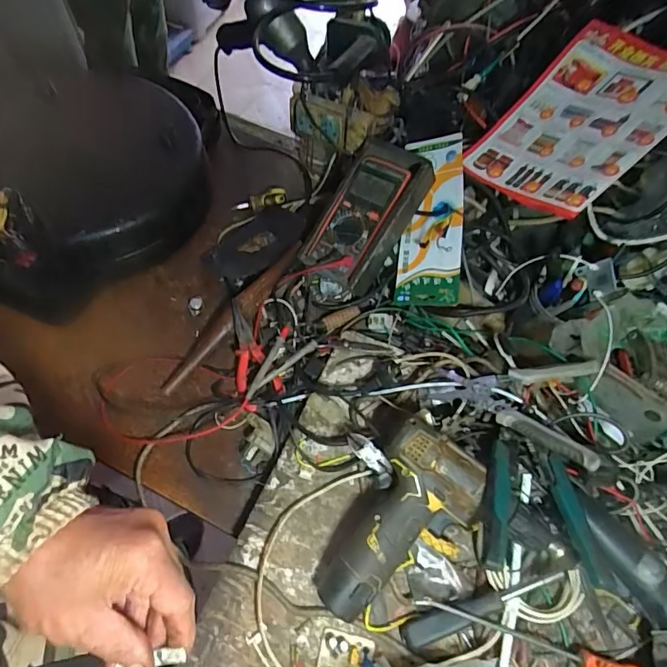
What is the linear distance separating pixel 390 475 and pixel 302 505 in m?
0.10

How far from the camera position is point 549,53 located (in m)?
0.69

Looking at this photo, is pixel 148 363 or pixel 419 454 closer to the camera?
pixel 419 454

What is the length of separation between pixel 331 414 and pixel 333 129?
40.6 centimetres

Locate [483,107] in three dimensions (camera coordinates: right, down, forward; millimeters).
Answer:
(221, -332, 687)

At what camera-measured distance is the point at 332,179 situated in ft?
2.47

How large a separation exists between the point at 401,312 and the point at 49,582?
0.49m

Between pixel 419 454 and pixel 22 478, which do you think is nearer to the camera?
pixel 22 478

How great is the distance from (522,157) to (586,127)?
0.263 feet

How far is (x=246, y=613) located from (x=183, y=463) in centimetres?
18.1

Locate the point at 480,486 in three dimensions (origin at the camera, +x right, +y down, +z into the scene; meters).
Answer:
(0.141, 0.146, 0.449)

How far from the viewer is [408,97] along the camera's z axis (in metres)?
0.68

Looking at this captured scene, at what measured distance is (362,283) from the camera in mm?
654

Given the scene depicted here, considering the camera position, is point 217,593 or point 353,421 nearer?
point 217,593

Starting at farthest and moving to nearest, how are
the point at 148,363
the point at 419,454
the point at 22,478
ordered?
the point at 148,363, the point at 419,454, the point at 22,478

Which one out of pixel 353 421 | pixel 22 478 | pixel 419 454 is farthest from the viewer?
pixel 353 421

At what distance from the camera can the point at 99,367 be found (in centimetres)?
60.1

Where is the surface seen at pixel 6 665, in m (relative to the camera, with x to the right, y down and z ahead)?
(-0.213, 0.216, 0.305)

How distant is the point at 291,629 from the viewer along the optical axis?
0.45 meters

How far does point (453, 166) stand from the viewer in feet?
2.10

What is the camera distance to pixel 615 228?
62.6cm

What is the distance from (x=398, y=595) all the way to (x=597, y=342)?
34.9cm

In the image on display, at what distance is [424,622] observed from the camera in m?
0.44
